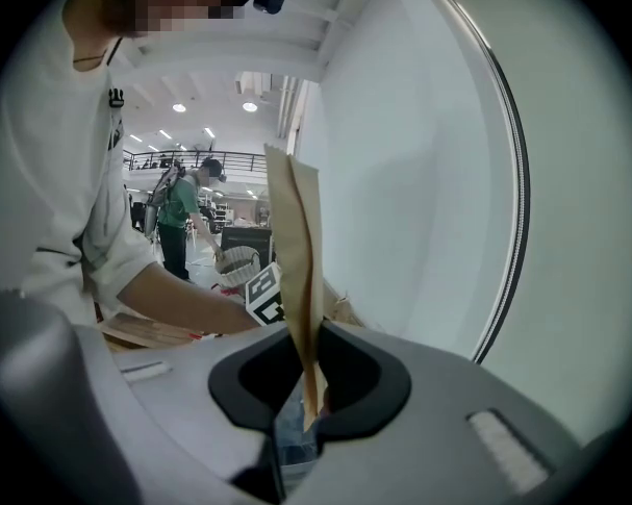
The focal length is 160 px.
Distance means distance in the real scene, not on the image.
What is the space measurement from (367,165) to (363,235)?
0.245 metres

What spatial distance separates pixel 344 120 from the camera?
63.8 cm

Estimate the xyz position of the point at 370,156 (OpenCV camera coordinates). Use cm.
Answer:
(18.3, -32.0, 45.7)

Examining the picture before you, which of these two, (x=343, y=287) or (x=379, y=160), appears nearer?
(x=379, y=160)

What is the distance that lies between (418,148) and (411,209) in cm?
14.6

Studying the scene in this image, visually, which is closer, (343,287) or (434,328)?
(434,328)

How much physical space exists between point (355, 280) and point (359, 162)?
42.7 centimetres

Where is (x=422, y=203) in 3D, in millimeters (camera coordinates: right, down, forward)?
(224, -100, 283)

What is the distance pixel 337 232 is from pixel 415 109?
0.525 metres

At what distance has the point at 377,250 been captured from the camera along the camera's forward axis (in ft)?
1.393

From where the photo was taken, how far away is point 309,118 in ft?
4.922

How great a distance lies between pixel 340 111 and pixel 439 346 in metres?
1.038

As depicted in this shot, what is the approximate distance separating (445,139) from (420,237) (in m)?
0.202

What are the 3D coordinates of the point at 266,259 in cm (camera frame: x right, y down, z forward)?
(-49.1, 7.4, 150.4)

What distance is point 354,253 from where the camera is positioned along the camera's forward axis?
544 mm

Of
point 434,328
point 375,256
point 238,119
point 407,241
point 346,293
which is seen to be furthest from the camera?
point 238,119

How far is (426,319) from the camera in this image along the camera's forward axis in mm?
237

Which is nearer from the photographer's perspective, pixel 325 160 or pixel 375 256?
pixel 375 256

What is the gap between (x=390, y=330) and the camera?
0.347m

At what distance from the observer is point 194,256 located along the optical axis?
2971mm

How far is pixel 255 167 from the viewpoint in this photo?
6.147 m

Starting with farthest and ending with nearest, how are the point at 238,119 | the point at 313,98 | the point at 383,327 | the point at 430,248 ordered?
1. the point at 238,119
2. the point at 313,98
3. the point at 383,327
4. the point at 430,248

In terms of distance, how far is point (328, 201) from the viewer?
2.687 ft
